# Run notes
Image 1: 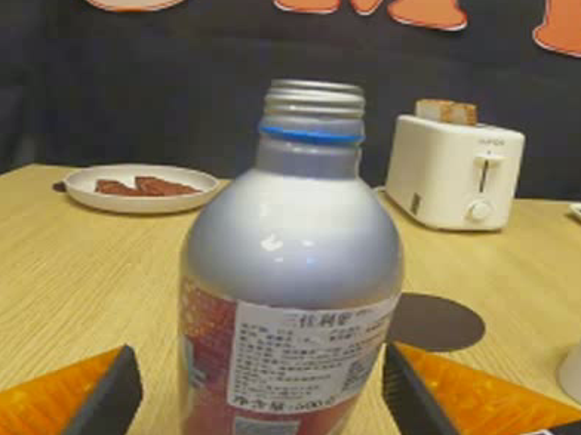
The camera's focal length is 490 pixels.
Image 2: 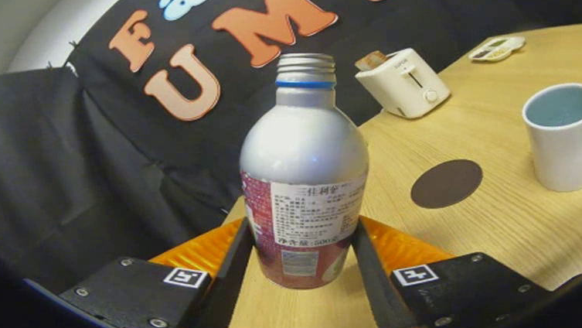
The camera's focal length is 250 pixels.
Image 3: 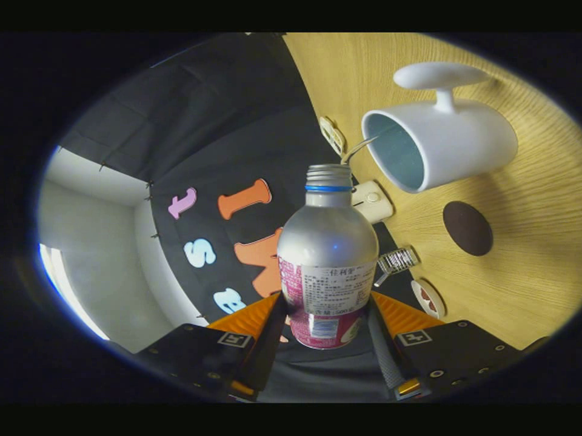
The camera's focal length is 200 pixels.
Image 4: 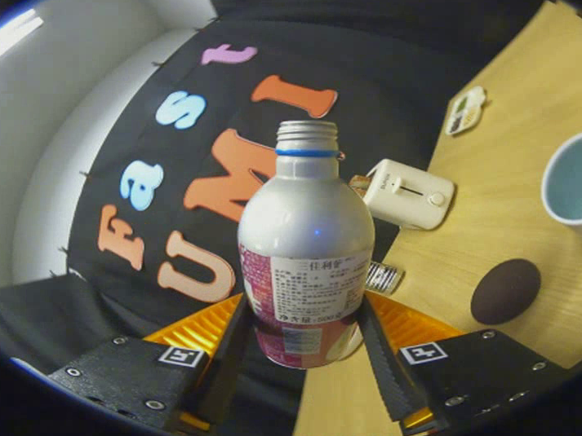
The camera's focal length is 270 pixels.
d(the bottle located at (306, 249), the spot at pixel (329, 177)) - 3.5 centimetres
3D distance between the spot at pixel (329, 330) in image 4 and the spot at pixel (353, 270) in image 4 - 4.0 centimetres
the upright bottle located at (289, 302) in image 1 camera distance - 13.3 centimetres
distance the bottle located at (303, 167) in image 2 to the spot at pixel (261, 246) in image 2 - 6.3 centimetres
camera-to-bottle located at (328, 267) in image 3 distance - 9.4 centimetres
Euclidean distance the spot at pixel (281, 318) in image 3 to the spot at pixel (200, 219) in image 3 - 90.8 centimetres
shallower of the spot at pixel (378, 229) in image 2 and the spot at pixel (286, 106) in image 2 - The spot at pixel (286, 106) in image 2
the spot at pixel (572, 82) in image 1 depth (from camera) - 81.9 centimetres
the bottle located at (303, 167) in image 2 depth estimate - 9.8 centimetres
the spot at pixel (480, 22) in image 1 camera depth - 79.7 centimetres
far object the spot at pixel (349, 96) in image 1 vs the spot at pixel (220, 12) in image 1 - The spot at pixel (220, 12) in image 1
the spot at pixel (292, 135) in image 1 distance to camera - 13.6 centimetres
